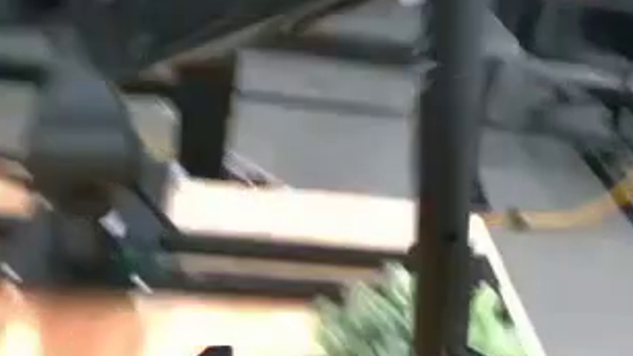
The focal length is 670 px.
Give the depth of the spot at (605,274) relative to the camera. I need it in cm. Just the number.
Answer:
220.8
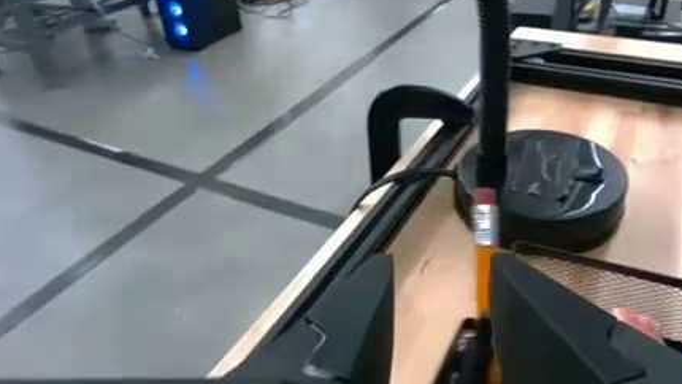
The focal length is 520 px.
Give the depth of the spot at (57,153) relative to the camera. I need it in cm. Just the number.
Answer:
245.9
